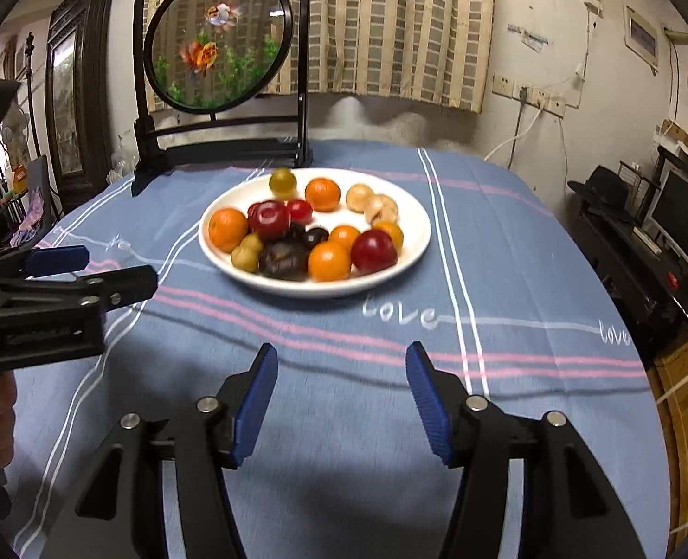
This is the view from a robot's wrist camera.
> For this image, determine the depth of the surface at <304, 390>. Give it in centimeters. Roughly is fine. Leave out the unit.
18
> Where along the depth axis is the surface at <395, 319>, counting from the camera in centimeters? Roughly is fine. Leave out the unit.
23
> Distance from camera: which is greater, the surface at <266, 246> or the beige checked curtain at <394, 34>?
beige checked curtain at <394, 34>
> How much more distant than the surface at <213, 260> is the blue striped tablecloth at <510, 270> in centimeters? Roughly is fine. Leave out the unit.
4
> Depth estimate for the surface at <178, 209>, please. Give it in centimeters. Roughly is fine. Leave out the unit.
36
